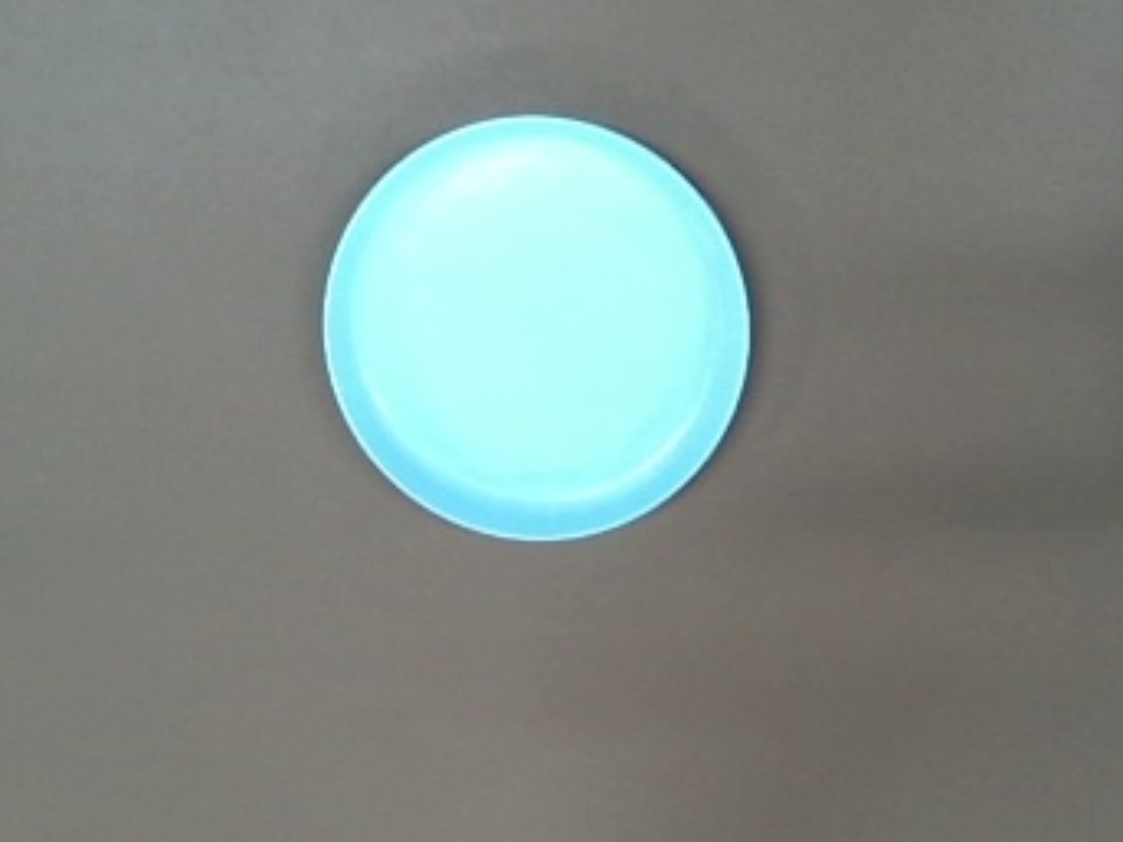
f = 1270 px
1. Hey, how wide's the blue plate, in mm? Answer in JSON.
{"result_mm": 185}
